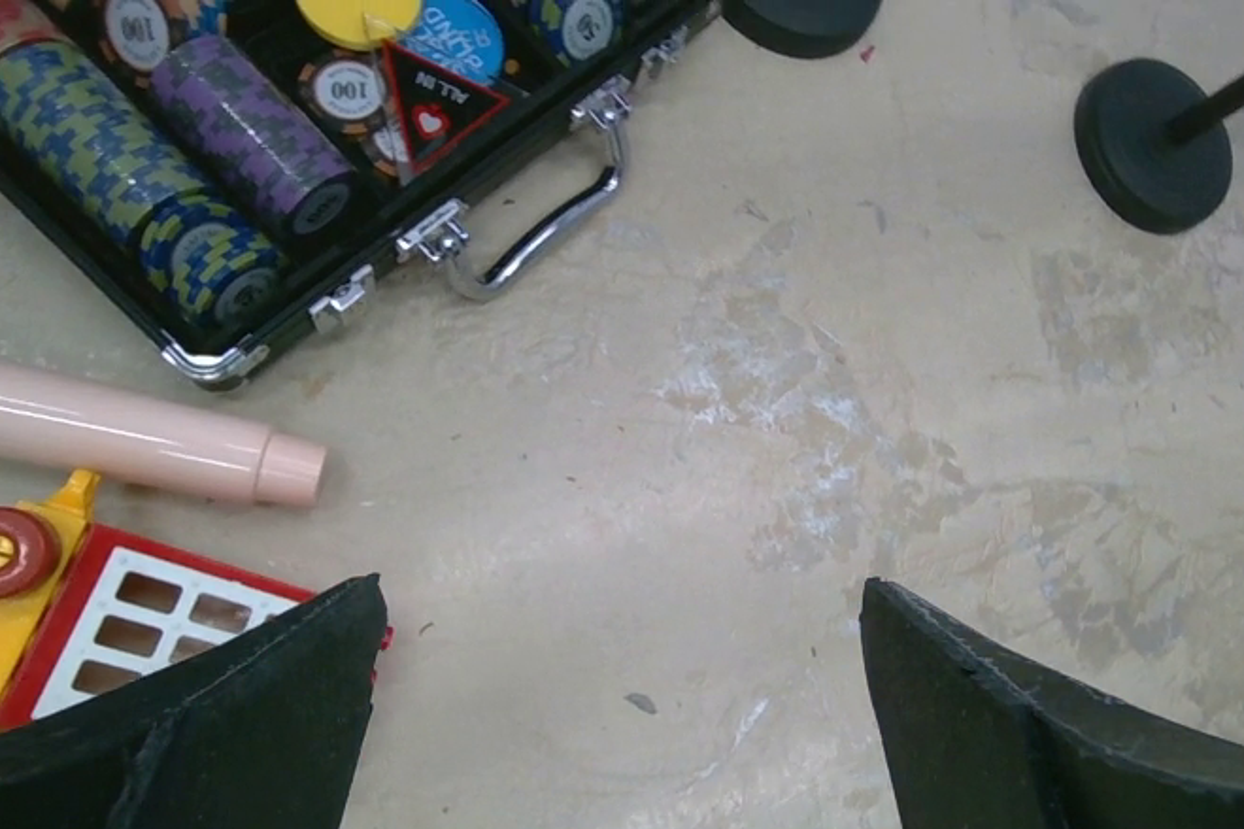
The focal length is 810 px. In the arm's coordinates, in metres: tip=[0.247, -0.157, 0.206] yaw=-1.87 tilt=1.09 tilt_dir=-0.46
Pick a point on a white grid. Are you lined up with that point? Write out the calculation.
White grid: at (127, 561)
Where the gripper would land if it went straight down: (501, 620)
Offset right in the image ~ -0.123 m
Offset up in the image ~ 0.015 m
Image right, in the arm's axes = (cos(yaw), sin(yaw)) = (cos(-1.87), sin(-1.87)) = (-0.295, -0.956)
Image up, in the arm's axes = (-sin(yaw), cos(yaw)) = (0.956, -0.295)
Move = offset right * image right + offset up * image up = -0.123 * (-0.295, -0.956) + 0.015 * (0.956, -0.295) = (0.051, 0.113) m
Goal = tip + move = (0.247, -0.157) + (0.051, 0.113) = (0.298, -0.044) m
Distance to move = sqrt(0.051**2 + 0.113**2) = 0.124 m
Lined up (within 0.02 m)? 0.124 >= 0.02, so no
